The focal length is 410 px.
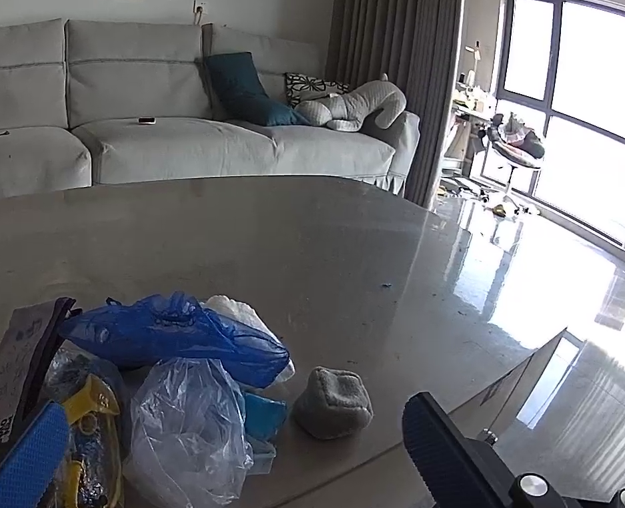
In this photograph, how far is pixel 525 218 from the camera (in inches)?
121.77

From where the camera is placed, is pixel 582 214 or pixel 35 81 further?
pixel 582 214

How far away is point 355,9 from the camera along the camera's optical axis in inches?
94.88

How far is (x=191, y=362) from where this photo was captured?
20.6 centimetres

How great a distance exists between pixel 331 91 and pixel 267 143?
33.64 inches

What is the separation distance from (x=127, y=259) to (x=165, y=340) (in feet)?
0.96

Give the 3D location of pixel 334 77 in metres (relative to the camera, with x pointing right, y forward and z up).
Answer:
(0.191, 2.661, 1.212)

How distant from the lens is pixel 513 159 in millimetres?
3005

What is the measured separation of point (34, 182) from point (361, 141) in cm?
143.1

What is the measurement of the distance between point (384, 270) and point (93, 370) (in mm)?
416

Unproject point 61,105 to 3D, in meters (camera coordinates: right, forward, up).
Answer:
(-1.070, 1.482, 0.693)

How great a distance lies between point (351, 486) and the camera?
262 millimetres

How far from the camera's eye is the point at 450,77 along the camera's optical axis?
2.06 meters

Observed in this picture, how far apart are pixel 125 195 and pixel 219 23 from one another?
1922 millimetres

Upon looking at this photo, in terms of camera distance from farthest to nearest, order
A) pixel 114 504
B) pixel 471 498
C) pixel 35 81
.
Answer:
pixel 35 81 > pixel 114 504 > pixel 471 498

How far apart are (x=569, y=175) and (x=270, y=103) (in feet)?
9.60

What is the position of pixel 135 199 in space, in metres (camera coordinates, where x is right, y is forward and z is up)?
(-0.300, 0.654, 0.099)

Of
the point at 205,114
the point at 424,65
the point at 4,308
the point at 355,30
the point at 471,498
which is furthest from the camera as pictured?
the point at 355,30

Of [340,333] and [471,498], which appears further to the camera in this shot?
[340,333]

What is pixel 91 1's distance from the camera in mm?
1593

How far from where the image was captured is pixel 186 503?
0.546 feet

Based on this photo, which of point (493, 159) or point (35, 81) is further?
point (493, 159)

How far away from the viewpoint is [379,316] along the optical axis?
1.441 feet
